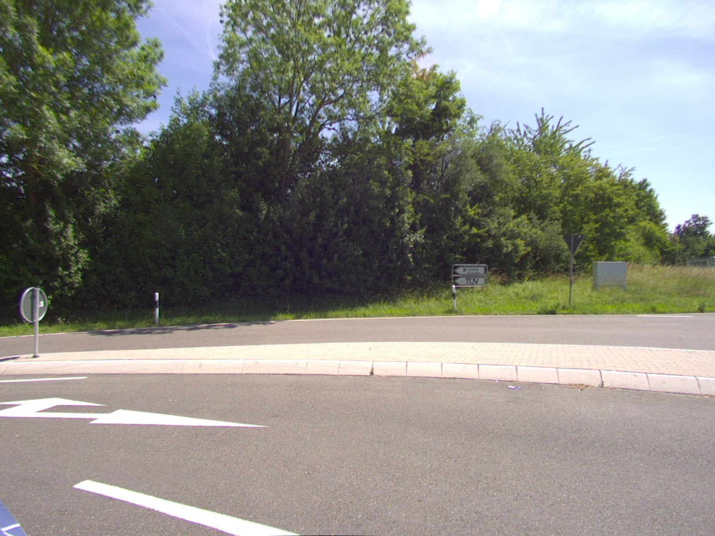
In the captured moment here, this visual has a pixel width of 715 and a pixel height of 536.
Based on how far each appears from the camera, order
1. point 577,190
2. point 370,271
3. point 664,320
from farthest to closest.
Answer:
1. point 577,190
2. point 370,271
3. point 664,320

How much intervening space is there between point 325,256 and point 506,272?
9.34 metres

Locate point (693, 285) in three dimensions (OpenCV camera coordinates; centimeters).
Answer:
(1514, 75, 2125)

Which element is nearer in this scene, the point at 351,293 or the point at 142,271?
the point at 142,271

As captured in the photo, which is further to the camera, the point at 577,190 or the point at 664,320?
the point at 577,190

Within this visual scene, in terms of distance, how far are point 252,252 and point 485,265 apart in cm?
1001

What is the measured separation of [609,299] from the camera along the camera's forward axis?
737 inches

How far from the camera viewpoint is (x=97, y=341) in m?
10.7

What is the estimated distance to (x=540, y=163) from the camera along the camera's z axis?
955 inches

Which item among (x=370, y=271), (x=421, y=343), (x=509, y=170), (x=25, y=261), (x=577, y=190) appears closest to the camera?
(x=421, y=343)

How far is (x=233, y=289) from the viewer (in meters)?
18.3

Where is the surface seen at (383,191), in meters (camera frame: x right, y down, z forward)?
(1.05, -3.09, 18.73)

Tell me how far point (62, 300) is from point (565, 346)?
1572 cm

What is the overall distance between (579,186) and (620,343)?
1735 cm

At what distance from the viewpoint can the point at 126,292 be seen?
1634cm

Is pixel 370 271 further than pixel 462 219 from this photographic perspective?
No

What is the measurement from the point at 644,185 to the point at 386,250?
58.0 meters

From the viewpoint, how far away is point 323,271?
18598mm

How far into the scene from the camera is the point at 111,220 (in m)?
16.2

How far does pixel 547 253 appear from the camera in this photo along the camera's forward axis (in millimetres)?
22936

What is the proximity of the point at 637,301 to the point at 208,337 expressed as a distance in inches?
660

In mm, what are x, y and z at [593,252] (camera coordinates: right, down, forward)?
(14354, -956, 28276)

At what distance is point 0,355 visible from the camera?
883 cm
